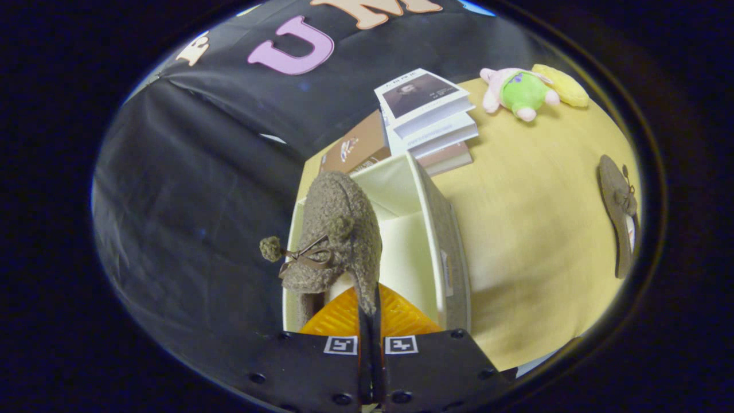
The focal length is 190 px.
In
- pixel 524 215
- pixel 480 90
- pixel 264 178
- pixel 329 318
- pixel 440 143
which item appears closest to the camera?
pixel 329 318

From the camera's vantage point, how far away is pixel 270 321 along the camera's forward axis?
0.510 metres

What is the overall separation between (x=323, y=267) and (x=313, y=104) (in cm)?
79.6

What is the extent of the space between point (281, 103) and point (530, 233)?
0.932 m

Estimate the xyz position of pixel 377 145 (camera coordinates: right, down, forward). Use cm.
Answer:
(1.1, -16.0, 36.1)

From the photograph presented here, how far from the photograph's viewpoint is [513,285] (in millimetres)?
191

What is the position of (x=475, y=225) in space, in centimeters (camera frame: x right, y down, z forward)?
(16.3, 2.0, 26.6)

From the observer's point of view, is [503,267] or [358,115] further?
[358,115]

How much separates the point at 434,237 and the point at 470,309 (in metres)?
0.189

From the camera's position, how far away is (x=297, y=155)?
2.825 feet

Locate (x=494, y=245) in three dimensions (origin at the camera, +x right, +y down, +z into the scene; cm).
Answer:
(18.2, 5.4, 23.5)

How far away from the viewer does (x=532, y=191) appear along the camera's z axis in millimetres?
220

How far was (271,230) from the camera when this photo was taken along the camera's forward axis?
661mm

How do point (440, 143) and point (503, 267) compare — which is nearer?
point (503, 267)

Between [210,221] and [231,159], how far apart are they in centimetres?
30.9

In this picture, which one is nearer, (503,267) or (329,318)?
(329,318)

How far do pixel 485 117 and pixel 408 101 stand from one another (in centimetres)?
19.0

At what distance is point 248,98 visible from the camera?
529mm

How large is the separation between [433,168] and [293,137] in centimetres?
73.6

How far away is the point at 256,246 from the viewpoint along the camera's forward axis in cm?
59.0

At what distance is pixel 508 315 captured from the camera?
17.3 cm

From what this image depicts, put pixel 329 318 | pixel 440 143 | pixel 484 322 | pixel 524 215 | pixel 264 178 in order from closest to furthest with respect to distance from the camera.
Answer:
pixel 329 318 < pixel 484 322 < pixel 524 215 < pixel 440 143 < pixel 264 178

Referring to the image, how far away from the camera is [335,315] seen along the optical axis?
98 millimetres
